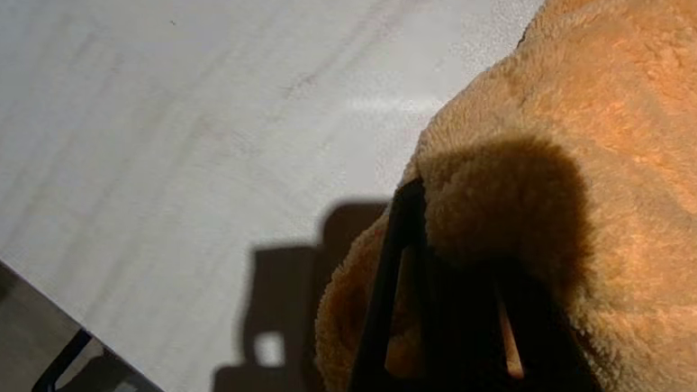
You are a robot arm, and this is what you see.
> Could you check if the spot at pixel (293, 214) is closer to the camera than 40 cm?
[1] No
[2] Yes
2
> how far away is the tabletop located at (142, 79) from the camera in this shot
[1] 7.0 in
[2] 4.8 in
1
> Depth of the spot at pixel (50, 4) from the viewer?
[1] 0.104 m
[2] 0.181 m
2
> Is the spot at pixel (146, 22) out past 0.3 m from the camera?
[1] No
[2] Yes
1
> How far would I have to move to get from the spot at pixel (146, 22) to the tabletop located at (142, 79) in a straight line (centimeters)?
1.7 cm
